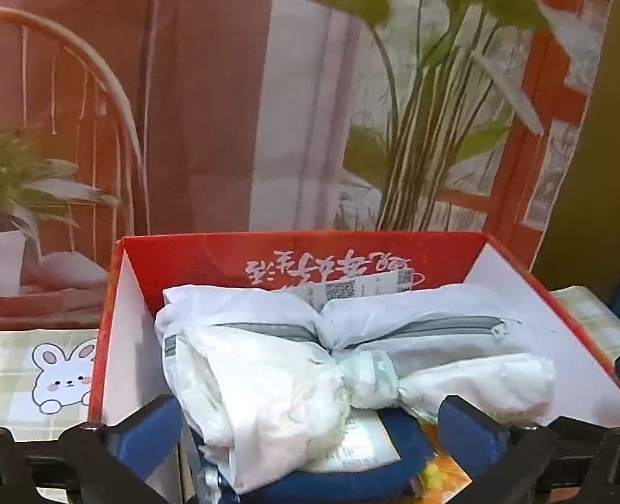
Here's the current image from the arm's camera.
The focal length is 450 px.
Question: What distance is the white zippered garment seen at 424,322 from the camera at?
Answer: 12.3 inches.

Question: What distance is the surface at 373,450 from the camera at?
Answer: 9.5 inches.

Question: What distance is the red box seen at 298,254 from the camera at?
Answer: 14.0 inches.

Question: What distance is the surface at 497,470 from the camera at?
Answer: 2.8 inches.

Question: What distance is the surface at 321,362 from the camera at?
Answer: 10.5 inches.

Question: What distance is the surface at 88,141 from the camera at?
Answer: 16.1 inches.

